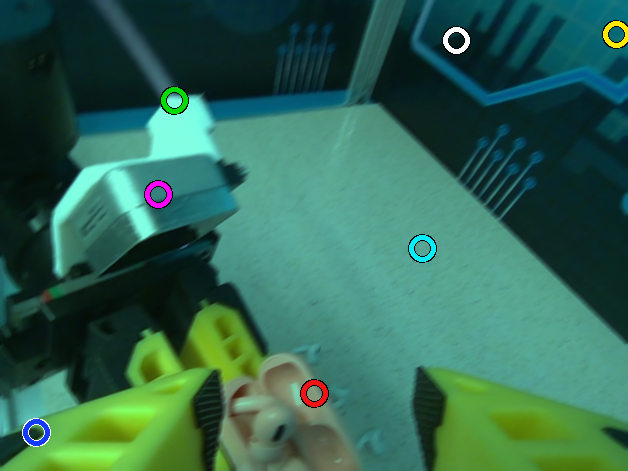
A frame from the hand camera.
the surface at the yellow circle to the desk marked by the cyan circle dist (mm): 373
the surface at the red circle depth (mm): 152
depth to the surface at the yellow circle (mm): 516
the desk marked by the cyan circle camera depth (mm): 613
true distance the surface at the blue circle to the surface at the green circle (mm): 124
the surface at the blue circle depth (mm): 61
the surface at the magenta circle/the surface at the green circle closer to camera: surface at the magenta circle
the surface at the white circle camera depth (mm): 708
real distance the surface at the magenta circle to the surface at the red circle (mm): 93
